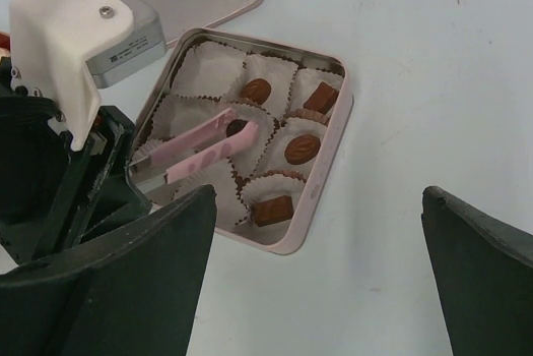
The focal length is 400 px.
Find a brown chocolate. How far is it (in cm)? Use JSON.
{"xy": [323, 98], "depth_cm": 38.4}
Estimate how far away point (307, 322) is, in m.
0.338
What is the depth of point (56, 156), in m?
0.197
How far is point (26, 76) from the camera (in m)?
0.188
